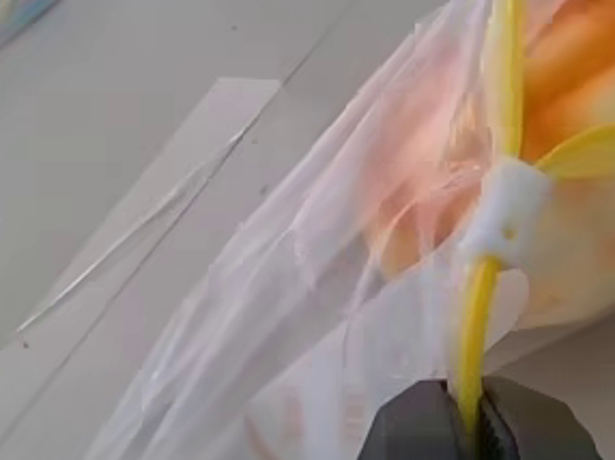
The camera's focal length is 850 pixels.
For the surface at (235, 80) and the surface at (106, 18), whose distance to the camera is larger? In this photo, of the surface at (235, 80) and the surface at (106, 18), the more distant one is the surface at (106, 18).
Which is closest to the camera between the surface at (340, 52) and the surface at (20, 104)? Of the surface at (340, 52) and the surface at (20, 104), the one in front from the camera's view is the surface at (340, 52).
how far is the surface at (20, 104) from the surface at (235, 80) in real life Measured in 3D, the distance from the surface at (235, 80) to the surface at (20, 104) is 0.116 m.
Need depth of the surface at (31, 295) from the camera. Seen from the camera, the surface at (31, 295) lies at a depth of 0.270 m.
Camera distance of the surface at (241, 239)? In this image, the depth of the surface at (241, 239) is roughly 0.240 m.
please estimate depth for the surface at (3, 450) The depth of the surface at (3, 450) is 0.224 m.
